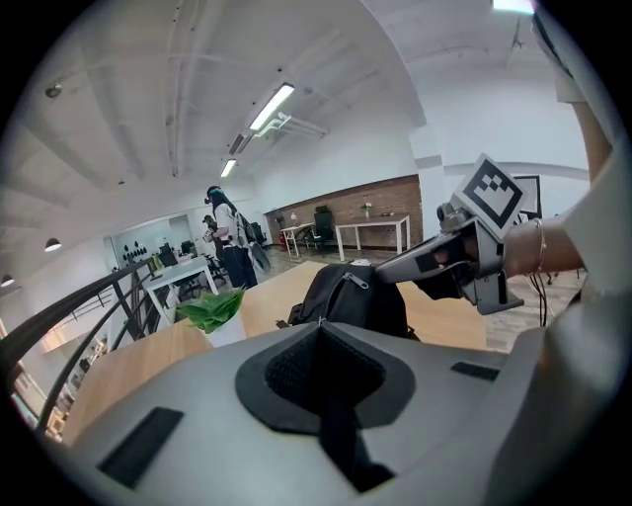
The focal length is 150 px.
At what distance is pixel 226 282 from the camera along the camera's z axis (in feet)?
9.712

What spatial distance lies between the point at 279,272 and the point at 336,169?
256.3cm

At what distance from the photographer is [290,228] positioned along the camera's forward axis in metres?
3.658

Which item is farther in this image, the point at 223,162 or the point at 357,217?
the point at 223,162

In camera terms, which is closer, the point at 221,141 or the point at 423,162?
the point at 423,162

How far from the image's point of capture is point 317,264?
813 millimetres

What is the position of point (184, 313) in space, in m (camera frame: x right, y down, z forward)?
(-0.279, 0.134, 0.239)

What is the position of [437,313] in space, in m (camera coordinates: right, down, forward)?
(0.289, 0.150, 0.280)

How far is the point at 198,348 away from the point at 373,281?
47.7 cm

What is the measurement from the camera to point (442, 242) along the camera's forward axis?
0.124 metres

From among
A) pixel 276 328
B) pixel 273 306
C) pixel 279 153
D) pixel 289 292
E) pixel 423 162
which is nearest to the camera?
pixel 276 328

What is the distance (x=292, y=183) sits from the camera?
408.8 centimetres

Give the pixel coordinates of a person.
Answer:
(225, 238)

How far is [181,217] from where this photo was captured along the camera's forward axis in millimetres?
4344

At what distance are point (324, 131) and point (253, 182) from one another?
3927 mm

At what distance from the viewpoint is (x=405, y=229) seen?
255.6 cm

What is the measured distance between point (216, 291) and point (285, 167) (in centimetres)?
386.3

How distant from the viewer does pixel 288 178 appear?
4118 millimetres
